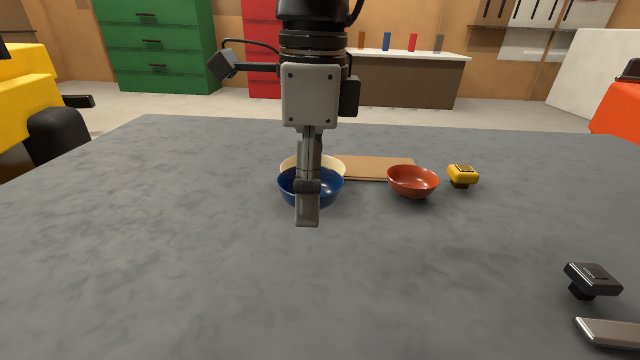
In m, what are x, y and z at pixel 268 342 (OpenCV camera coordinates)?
(-0.060, 0.190, 0.318)

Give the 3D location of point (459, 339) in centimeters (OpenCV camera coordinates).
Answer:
(16.9, 19.3, 33.0)

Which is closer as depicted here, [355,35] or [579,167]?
[579,167]

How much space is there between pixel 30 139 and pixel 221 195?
7.920ft

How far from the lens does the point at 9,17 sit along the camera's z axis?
396.5 centimetres

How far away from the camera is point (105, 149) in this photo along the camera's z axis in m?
0.755

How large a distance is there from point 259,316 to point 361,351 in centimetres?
13.1

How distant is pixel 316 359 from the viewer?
30.4 cm

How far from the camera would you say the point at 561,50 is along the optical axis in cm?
486.3

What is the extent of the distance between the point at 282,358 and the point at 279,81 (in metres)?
4.623

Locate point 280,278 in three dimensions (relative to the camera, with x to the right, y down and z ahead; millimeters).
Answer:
(-58, 144, 398)

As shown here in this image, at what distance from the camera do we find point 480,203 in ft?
1.939

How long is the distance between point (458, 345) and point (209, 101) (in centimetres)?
472.2

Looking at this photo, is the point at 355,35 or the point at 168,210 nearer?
the point at 168,210

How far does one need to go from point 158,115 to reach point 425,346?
1.113 m

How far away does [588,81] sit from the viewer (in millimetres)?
4256

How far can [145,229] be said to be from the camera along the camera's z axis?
0.478m

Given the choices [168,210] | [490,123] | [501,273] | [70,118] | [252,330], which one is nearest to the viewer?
[252,330]

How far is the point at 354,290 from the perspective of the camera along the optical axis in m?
0.385

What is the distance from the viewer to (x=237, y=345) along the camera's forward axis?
314 millimetres

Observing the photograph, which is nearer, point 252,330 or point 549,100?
point 252,330

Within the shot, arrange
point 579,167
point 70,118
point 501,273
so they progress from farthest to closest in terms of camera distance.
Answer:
point 70,118, point 579,167, point 501,273

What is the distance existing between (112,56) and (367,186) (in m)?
5.530
